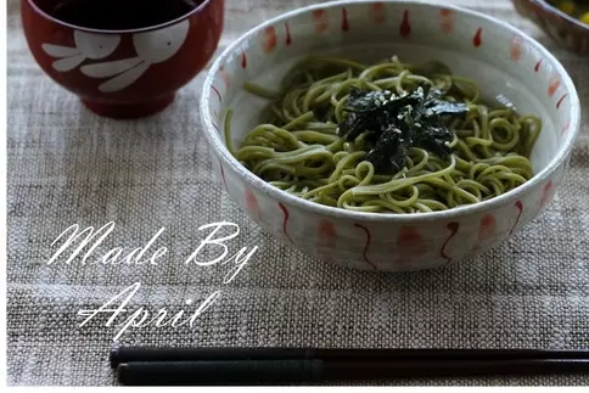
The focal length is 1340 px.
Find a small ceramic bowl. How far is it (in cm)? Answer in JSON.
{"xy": [380, 43], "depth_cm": 67.7}
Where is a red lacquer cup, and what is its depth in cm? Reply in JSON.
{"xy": [135, 50], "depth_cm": 64.0}
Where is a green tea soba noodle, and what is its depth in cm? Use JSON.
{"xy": [386, 138], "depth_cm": 60.8}
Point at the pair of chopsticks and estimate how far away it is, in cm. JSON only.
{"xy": [358, 361], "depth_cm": 58.0}
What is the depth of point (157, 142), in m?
0.686
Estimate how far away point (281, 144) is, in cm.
63.2
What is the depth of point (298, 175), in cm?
61.5
